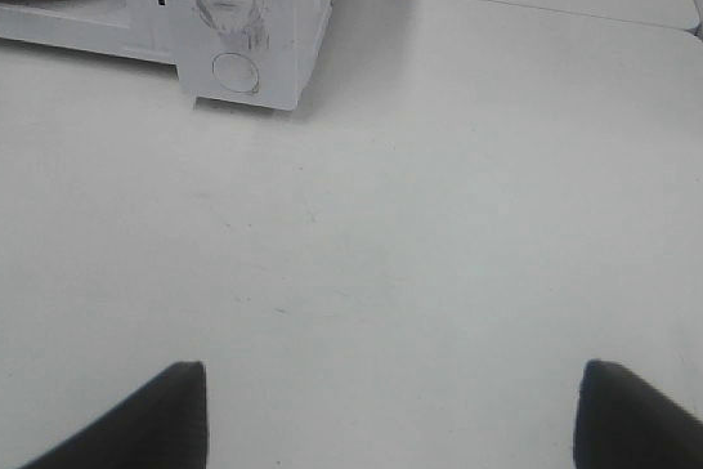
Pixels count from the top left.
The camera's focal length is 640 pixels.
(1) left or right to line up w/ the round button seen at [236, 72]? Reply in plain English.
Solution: From the hand's current position, the round button seen at [236, 72] is to the left.
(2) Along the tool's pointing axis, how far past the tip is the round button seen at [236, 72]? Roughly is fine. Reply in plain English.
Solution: Along the gripper's pointing direction, the round button seen at [236, 72] lies ahead of the fingertips by 0.41 m.
